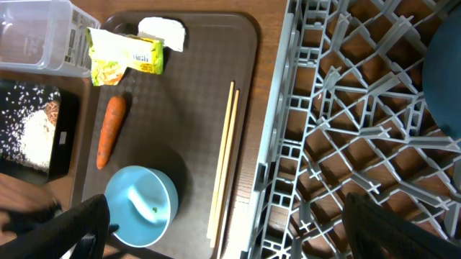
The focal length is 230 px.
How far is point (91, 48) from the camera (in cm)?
38.5
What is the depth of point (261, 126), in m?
0.34
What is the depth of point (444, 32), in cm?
22.2
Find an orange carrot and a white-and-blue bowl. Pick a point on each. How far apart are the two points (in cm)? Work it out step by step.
Orange carrot: at (116, 110), depth ~ 39.2 cm
White-and-blue bowl: at (141, 193), depth ~ 39.6 cm
Gap across the image ~ 14.7 cm
Depth gap = 39.6 - 39.2 = 0.4 cm
Distance = sqrt(gap across the image**2 + depth gap**2) = sqrt(14.7**2 + 0.4**2) = 14.7 cm
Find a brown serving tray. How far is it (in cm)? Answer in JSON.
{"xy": [168, 142], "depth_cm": 38.6}
